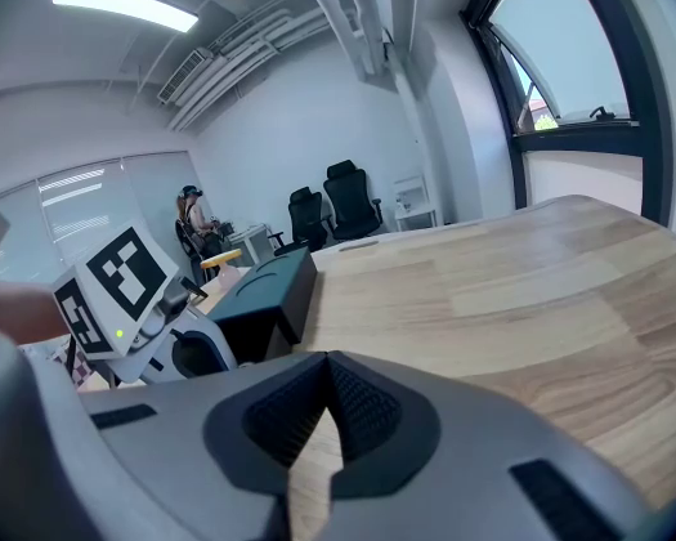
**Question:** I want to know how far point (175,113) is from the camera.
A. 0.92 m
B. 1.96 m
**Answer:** B

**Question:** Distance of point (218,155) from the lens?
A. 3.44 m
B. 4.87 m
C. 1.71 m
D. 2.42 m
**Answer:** D

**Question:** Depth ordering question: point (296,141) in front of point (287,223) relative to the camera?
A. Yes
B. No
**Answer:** A

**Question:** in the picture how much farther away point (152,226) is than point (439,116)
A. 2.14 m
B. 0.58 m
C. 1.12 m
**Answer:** B

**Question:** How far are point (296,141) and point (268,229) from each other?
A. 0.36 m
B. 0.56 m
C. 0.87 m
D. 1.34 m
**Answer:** D

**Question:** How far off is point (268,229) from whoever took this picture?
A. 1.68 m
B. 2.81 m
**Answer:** B

